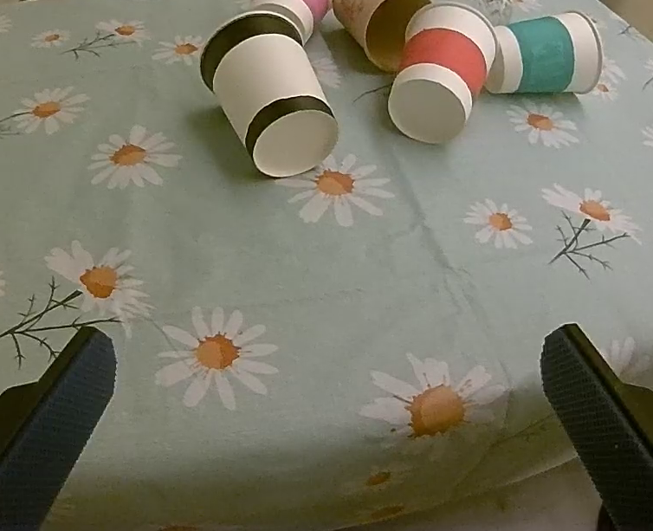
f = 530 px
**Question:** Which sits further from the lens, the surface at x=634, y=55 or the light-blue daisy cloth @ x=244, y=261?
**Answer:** the surface at x=634, y=55

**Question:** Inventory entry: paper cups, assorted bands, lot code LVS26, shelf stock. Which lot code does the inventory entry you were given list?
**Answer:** The entry lists lot code LVS26.

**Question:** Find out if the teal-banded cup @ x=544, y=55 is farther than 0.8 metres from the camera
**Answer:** nope

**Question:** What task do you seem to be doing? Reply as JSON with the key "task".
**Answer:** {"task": "handling or sorting paper cups on a table"}

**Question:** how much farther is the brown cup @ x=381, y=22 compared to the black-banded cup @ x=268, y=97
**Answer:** 0.099 metres

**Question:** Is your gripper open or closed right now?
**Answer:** My gripper is open.

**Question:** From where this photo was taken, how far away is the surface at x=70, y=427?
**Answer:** 0.092 metres

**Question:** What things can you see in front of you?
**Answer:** I can see several paper cups, some with coloured bands, on a daisy-patterned tablecloth, along with two dark gripper fingers.

